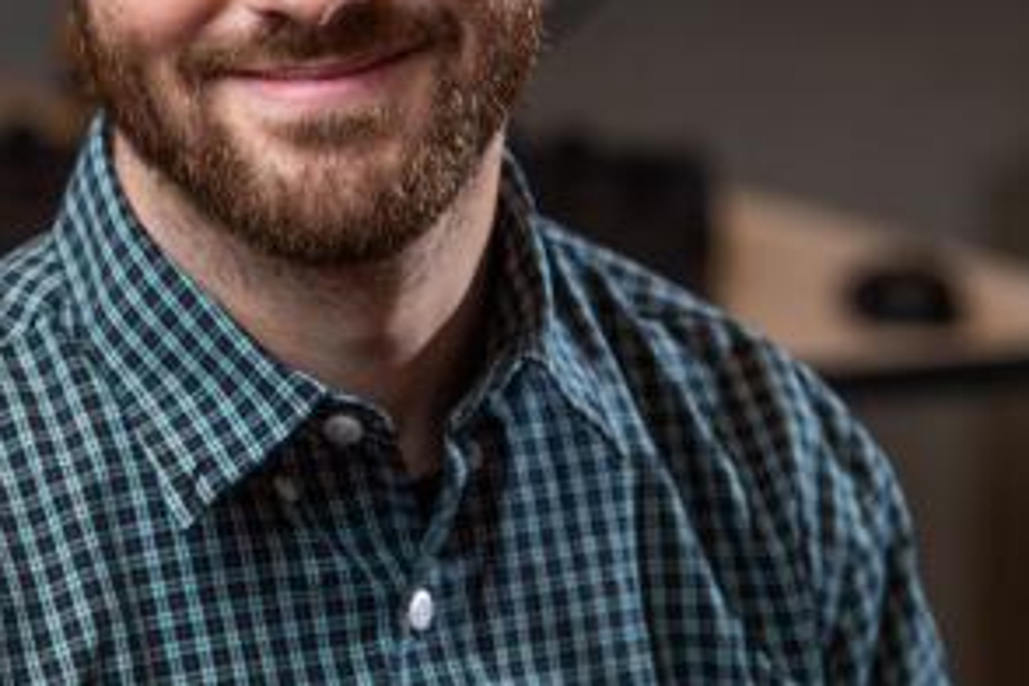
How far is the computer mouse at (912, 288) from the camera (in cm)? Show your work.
Opposite edges: (844, 293), (960, 293)
Physical size ≈ 7.1 cm
Apparent size = 960 - 844 = 116 px
Focal length ≈ 4100 px
Depth = focal length * physical size / apparent size = 4100 * 7.1 / 116 = 250.9 cm
